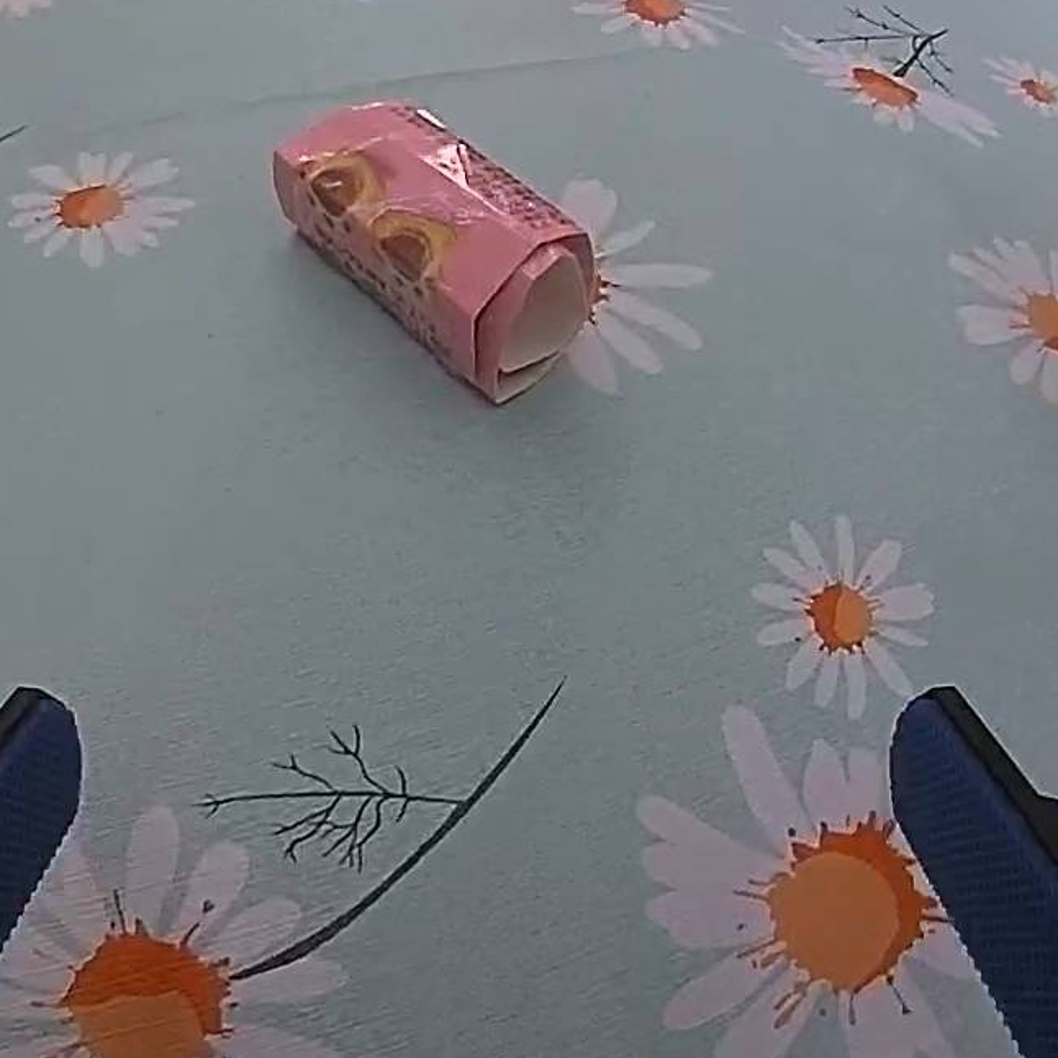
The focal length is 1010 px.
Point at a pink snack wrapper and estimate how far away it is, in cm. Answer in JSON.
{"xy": [479, 262], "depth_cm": 17.1}
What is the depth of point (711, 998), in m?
0.127
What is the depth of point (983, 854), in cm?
8.6
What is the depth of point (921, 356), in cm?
21.2
